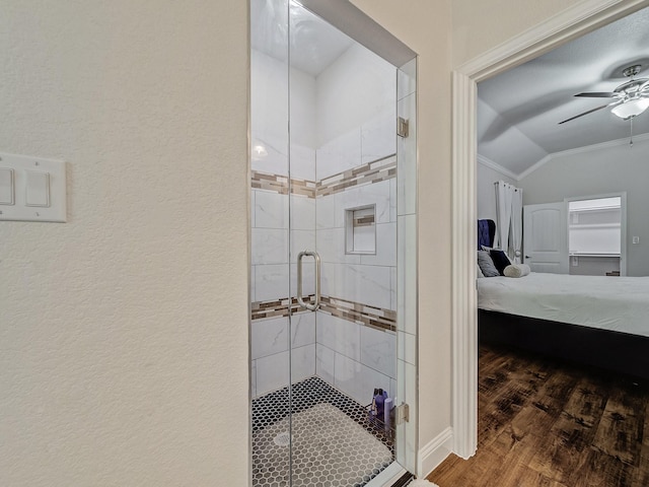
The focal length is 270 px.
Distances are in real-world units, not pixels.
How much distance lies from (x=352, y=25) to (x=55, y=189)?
1226 mm

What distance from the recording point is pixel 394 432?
150cm

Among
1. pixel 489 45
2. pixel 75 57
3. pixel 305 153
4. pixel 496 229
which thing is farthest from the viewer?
pixel 496 229

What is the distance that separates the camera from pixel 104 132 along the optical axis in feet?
2.04

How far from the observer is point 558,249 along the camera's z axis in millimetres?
5328

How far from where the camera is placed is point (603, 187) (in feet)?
15.9

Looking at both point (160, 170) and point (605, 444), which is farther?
point (605, 444)

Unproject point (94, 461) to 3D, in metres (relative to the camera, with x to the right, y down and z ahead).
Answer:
(-0.52, 0.49, 0.62)

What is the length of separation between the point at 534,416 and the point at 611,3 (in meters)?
2.31

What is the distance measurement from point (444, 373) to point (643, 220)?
5527 mm

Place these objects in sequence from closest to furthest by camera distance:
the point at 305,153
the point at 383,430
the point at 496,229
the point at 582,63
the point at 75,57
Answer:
the point at 75,57
the point at 383,430
the point at 305,153
the point at 582,63
the point at 496,229

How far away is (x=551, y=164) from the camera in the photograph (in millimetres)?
5441

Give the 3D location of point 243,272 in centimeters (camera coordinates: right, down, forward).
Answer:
(-24, 9, 83)

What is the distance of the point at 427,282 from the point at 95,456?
1.35 meters

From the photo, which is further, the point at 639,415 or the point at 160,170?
the point at 639,415

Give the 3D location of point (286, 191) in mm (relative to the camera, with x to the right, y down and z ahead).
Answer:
(-279, -383, 2006)

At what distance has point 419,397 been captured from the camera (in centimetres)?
138

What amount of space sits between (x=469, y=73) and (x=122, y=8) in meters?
1.53

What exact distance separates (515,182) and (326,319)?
5.64 meters

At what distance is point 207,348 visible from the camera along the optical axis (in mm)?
764

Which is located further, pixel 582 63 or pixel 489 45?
pixel 582 63

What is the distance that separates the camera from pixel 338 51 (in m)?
2.12

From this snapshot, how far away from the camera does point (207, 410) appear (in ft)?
2.51
